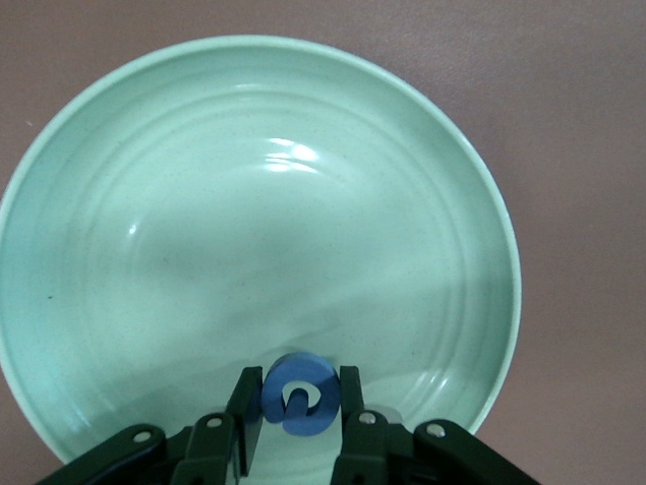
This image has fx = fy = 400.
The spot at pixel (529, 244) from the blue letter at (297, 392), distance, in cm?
11.6 cm
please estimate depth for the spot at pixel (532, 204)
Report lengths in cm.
16.7 cm
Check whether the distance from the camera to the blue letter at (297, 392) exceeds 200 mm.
no
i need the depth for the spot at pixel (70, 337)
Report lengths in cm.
16.0 cm
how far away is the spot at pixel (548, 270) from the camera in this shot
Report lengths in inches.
6.8 in
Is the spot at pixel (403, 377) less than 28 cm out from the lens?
yes
